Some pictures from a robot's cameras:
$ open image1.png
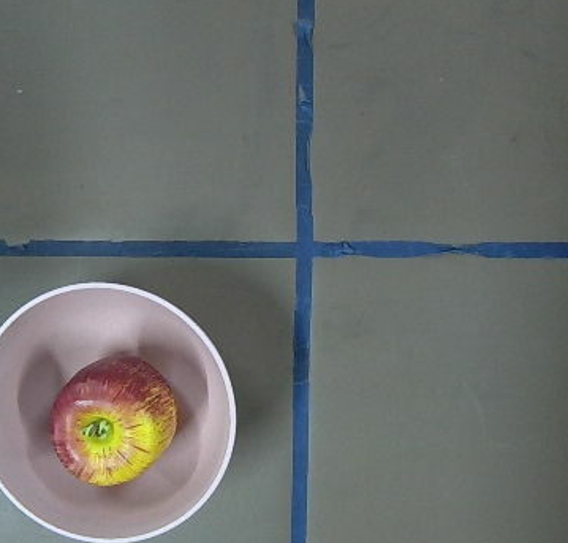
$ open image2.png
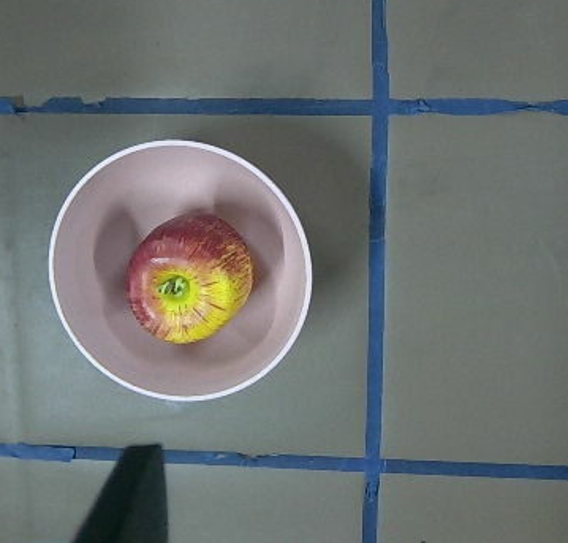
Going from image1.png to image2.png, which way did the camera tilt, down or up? down
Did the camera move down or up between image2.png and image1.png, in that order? up
